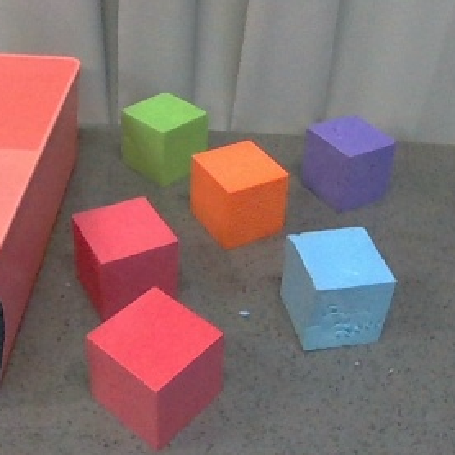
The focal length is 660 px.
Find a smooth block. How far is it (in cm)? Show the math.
Pixel: (154, 357)
Opposite edges: (108, 409), (200, 317)
Apparent span = sqrt((200 - 108)^2 + (409 - 317)^2) = 130 px
Actual span: about 8.0 cm
Depth = focal length * actual span / apparent span = 660 * 8.0 / 130 = 40.6 cm
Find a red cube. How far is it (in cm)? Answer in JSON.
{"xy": [125, 247], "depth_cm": 45.5}
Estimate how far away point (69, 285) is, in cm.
50.6
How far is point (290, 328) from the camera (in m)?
0.48
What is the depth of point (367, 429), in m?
0.41
